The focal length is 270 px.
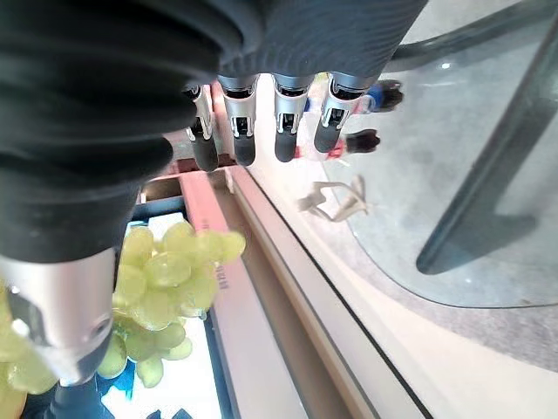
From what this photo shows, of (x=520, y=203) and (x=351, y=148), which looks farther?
(x=351, y=148)

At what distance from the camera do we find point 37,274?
4.9cm

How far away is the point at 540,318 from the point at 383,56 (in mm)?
1025

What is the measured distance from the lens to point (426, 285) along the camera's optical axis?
2.122 ft

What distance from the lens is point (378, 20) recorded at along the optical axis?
7.4 centimetres

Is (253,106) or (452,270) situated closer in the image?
(253,106)

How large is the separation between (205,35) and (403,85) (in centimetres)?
63.7

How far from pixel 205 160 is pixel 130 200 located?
126 mm

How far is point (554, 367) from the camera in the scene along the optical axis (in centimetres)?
74.0

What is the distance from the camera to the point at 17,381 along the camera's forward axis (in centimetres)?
12.8

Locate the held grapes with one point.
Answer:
(166, 278)

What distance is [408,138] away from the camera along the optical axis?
0.588 metres

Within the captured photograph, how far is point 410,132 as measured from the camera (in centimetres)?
58.2

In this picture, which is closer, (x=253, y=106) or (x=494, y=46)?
(x=253, y=106)

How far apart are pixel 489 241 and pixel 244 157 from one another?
51.9 cm

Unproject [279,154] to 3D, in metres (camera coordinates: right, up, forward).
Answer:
(0.009, 0.049, 0.194)

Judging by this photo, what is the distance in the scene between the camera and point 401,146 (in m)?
0.610

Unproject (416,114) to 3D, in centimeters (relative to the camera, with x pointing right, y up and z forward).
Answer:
(30.3, 22.1, 55.9)
